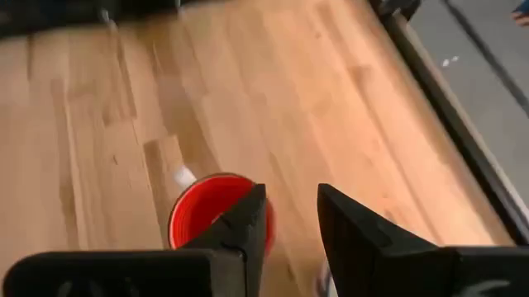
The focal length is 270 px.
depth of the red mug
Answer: 237 millimeters.
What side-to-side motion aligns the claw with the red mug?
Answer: Left: 58 millimeters.
